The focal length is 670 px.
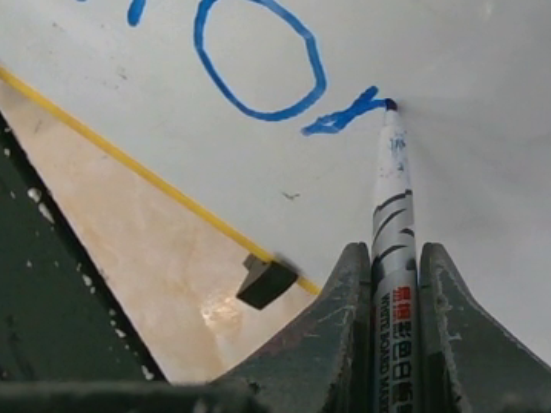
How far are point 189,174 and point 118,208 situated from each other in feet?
0.232

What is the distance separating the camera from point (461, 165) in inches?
7.52

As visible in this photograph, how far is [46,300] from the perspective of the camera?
1.123 feet

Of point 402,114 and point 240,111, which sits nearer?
point 402,114

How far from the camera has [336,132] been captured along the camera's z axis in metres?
0.210

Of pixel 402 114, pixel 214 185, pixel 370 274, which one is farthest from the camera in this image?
pixel 214 185

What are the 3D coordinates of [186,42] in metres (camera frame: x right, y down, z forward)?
(-0.027, -0.052, 0.217)

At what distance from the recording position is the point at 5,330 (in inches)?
13.75

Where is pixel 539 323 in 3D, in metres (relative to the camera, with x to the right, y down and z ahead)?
(0.092, 0.042, 0.223)

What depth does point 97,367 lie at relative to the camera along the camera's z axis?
34.7 centimetres

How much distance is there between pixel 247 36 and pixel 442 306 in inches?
4.91

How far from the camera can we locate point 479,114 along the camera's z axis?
6.83 inches

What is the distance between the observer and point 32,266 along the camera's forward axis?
1.113 ft

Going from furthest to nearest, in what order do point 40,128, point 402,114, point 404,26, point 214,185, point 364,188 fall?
point 40,128
point 214,185
point 364,188
point 402,114
point 404,26

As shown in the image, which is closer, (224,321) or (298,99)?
(298,99)

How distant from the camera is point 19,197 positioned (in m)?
0.332

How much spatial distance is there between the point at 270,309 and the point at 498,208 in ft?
0.496

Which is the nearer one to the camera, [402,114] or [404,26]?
[404,26]

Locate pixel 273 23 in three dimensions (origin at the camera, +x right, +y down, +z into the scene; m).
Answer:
(0.000, -0.052, 0.192)

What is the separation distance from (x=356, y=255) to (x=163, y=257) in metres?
0.211

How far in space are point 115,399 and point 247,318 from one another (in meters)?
0.295

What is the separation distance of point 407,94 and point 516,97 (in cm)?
3.2

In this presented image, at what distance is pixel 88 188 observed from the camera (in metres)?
0.327
